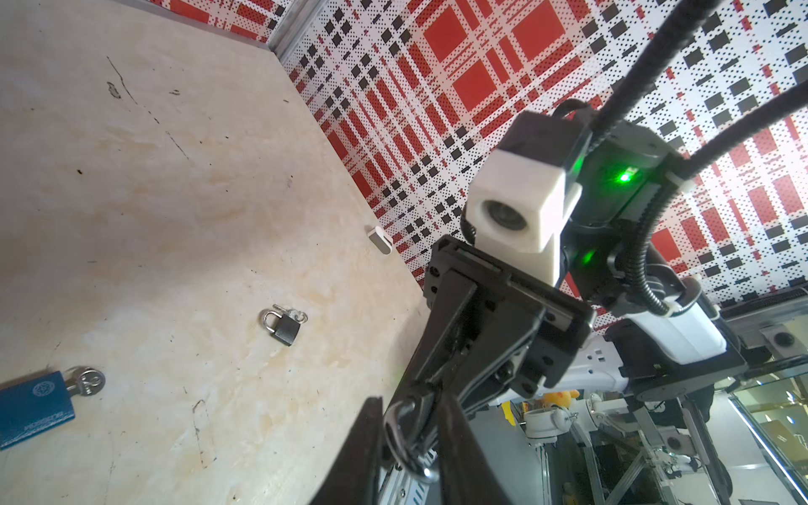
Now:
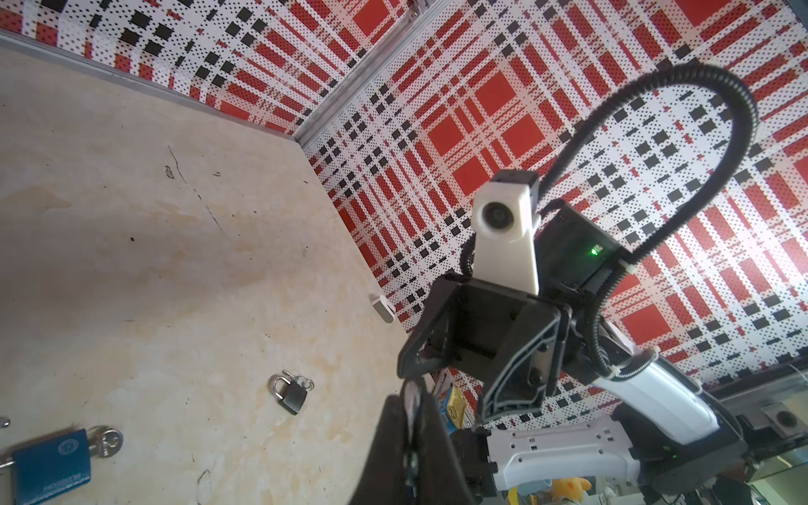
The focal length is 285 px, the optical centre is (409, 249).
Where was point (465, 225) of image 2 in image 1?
[466, 146]
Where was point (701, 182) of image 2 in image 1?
[750, 83]
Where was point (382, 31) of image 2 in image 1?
out of view
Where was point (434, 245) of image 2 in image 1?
[433, 171]
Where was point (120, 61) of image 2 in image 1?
out of view
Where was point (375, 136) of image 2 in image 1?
[362, 40]
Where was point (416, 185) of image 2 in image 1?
[411, 100]
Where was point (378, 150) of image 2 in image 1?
[366, 58]
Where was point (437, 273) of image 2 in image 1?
[436, 202]
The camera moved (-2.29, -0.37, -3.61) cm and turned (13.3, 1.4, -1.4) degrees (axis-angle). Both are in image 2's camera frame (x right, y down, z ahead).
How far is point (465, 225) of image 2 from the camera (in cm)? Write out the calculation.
Match in image 1: (466, 146)
Lens distortion: small
With the camera's turn undone = (466, 146) rotated by (-13.3, -1.4, 1.4) degrees = (458, 218)
Disparity in x = 458 - 465 = -7 px, too small to triangulate
Estimated depth ≈ 72.2 cm
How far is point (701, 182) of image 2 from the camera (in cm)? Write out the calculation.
Match in image 1: (750, 83)
Lens distortion: small, but non-square pixels can throw off triangulation
Estimated depth ≈ 56.6 cm
